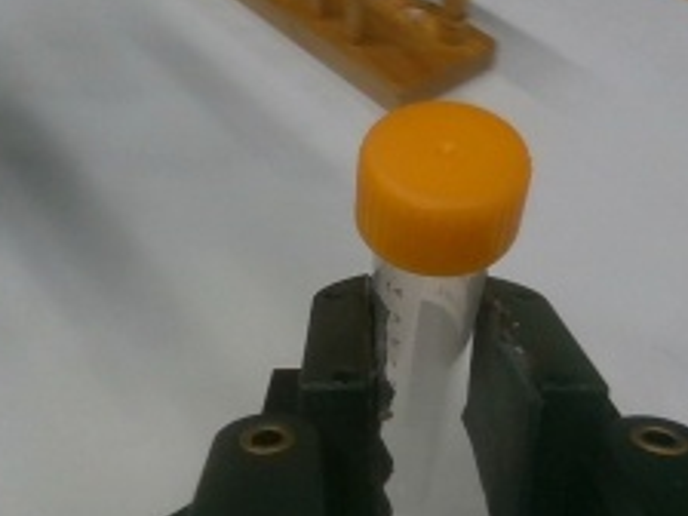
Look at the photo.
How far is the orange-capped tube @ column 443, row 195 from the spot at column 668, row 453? 0.036 m
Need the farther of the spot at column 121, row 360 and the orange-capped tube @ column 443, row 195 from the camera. the spot at column 121, row 360
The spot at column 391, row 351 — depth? 0.093 m
